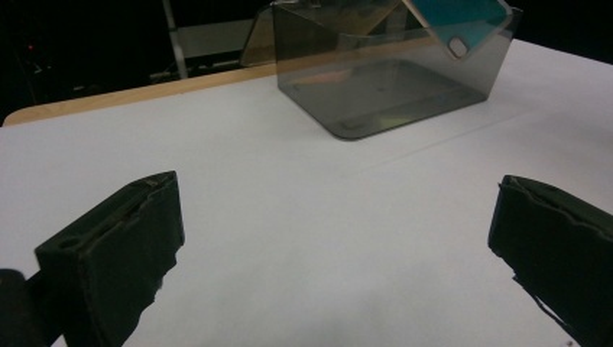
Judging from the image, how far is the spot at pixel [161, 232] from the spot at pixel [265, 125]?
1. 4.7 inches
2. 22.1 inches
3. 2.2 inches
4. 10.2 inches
4
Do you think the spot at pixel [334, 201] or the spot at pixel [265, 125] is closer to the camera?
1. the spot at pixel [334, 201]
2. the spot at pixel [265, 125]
1
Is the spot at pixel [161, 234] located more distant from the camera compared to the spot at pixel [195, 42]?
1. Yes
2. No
2
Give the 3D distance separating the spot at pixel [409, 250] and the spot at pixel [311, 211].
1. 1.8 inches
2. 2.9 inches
2
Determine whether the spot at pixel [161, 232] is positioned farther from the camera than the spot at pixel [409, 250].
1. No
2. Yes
1
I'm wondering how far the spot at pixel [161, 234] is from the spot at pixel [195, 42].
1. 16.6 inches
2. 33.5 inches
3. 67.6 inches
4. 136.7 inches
3
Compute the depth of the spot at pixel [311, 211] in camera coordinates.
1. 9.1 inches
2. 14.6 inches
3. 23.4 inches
1
